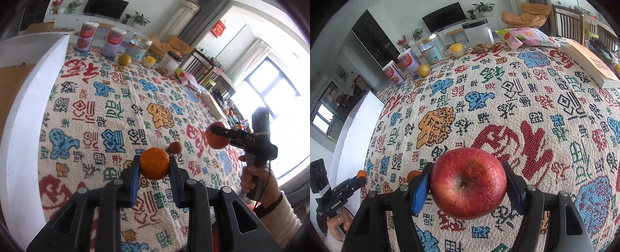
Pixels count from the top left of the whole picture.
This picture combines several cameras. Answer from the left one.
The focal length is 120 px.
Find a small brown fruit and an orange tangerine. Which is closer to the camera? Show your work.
Small brown fruit: at (175, 148), depth ≈ 27.2 cm
Orange tangerine: at (154, 166), depth ≈ 10.8 cm
Compare the depths: 10.8 < 27.2
Closer: orange tangerine
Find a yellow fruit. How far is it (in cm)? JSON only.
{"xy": [124, 59], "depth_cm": 38.7}
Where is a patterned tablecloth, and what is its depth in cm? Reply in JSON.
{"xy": [116, 108], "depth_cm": 27.7}
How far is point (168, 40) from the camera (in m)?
2.03
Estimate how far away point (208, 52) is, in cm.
218.9
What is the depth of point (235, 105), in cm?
138.4
